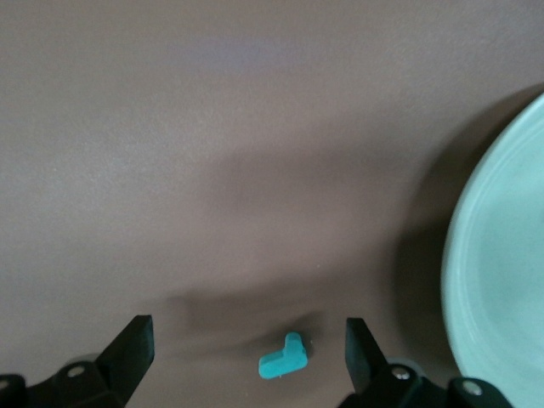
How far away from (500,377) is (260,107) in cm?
17.6

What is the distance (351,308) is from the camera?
167 millimetres

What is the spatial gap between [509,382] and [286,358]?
0.365ft

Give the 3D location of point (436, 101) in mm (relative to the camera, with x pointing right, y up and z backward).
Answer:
(76, 49, -154)

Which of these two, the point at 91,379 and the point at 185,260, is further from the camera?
the point at 185,260

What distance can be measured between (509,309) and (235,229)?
142 mm

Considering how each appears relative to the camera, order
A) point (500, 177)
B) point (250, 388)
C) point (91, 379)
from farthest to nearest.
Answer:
point (250, 388), point (500, 177), point (91, 379)

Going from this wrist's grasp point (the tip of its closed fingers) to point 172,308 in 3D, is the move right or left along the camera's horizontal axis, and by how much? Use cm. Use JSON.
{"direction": "left", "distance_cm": 4.1}

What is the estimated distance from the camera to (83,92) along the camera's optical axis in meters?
0.154

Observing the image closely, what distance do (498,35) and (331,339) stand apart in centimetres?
16.6

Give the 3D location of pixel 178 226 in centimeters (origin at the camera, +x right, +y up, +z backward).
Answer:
(-4.7, -1.0, -16.2)

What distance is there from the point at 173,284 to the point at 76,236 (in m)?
0.054

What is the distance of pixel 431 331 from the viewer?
0.553 ft

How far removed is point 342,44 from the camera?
151mm

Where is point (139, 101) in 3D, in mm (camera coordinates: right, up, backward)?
(-63, 49, -154)

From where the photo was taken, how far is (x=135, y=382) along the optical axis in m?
0.131

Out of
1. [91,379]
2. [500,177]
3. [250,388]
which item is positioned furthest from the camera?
[250,388]

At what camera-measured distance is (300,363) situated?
6.43 inches

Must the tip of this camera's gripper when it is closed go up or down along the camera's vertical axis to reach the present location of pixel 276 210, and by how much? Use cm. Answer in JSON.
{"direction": "up", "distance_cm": 5.7}

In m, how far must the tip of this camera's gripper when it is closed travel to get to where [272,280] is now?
0.024

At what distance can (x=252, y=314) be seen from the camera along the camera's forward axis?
168 mm

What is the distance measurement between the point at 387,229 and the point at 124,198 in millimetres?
130

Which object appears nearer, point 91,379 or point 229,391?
point 91,379

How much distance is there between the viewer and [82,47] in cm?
15.1

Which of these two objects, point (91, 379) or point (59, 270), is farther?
point (59, 270)

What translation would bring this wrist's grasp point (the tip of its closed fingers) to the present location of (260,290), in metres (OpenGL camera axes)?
(0.004, 0.017, -0.003)

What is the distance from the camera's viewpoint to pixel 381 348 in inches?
6.70
